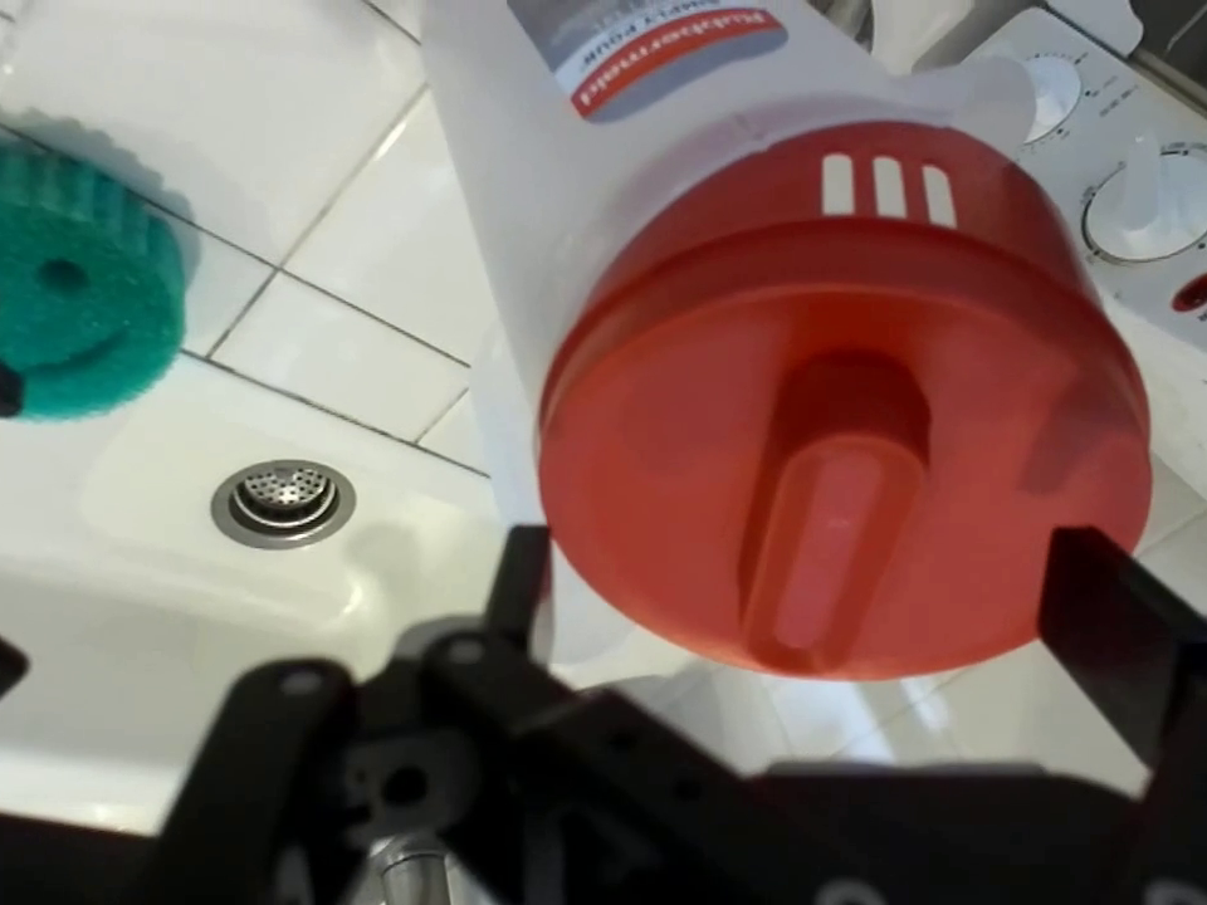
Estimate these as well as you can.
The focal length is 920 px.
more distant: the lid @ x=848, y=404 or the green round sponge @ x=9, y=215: The green round sponge.
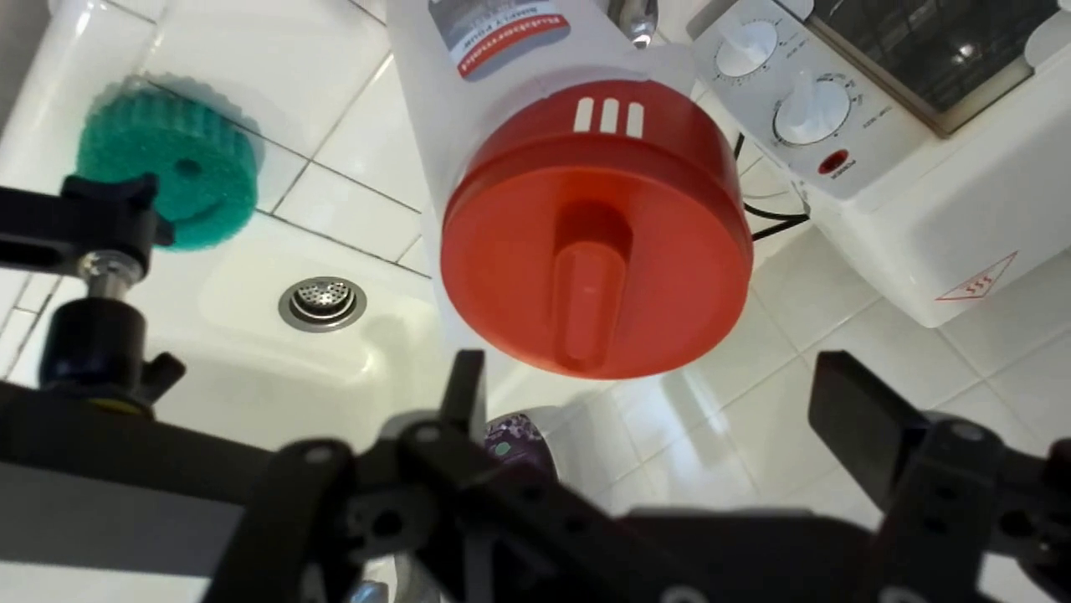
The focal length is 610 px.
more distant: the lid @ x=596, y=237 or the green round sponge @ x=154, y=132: The green round sponge.
